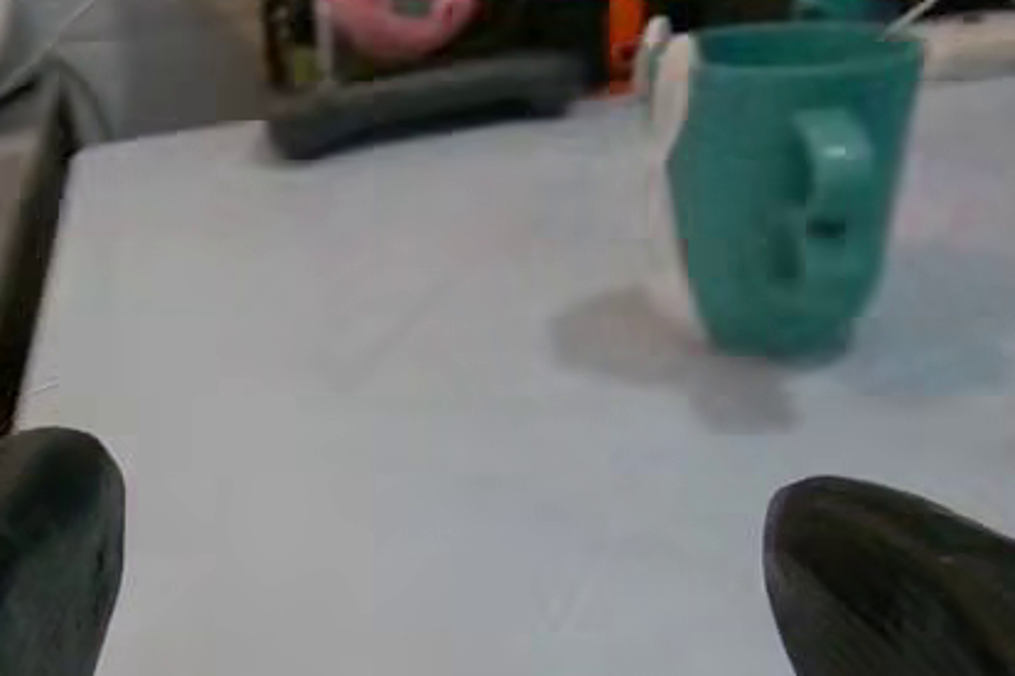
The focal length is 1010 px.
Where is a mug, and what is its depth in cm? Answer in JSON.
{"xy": [780, 121], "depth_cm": 26.3}
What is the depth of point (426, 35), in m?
0.618
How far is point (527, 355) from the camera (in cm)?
33.6
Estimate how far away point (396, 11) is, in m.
0.604
